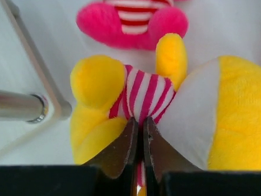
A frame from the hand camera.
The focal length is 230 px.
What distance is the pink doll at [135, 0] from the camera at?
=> 231 mm
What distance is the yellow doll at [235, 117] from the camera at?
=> 143 mm
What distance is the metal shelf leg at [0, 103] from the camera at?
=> 180 mm
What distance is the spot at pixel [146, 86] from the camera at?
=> 153 mm
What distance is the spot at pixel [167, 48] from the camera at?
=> 174 mm
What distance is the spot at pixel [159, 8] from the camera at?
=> 231 mm
